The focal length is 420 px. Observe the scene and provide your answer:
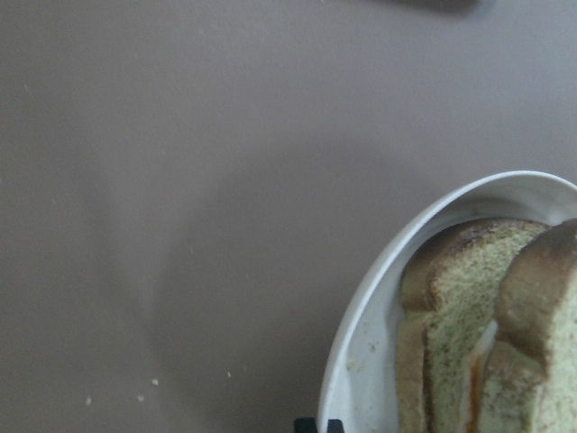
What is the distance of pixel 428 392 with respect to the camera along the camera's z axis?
0.163 m

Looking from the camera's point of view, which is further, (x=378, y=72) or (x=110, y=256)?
(x=378, y=72)

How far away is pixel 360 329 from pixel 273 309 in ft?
0.229

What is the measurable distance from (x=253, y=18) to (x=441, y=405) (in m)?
0.206

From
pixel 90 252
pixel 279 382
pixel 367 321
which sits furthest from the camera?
pixel 279 382

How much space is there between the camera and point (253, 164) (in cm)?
22.4

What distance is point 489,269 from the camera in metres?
0.168

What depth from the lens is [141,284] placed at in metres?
0.200

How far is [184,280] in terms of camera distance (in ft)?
0.682

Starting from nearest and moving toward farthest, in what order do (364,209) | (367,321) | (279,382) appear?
(367,321) < (279,382) < (364,209)

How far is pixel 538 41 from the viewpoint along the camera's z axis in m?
0.320

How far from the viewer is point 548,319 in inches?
5.29

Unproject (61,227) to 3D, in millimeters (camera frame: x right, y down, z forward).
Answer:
(-101, 4, 187)

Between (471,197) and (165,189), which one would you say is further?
(165,189)

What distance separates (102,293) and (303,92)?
14.8 centimetres

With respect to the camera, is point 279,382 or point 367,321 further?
point 279,382

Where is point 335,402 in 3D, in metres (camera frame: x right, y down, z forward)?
(0.018, 0.072, 0.164)

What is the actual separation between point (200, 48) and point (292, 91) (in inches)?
2.12

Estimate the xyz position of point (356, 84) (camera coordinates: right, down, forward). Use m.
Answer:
(0.041, -0.081, 0.252)

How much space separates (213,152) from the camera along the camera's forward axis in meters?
0.215

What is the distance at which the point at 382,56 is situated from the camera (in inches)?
10.21

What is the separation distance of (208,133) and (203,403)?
13.6cm

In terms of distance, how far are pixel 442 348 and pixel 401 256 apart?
0.039m
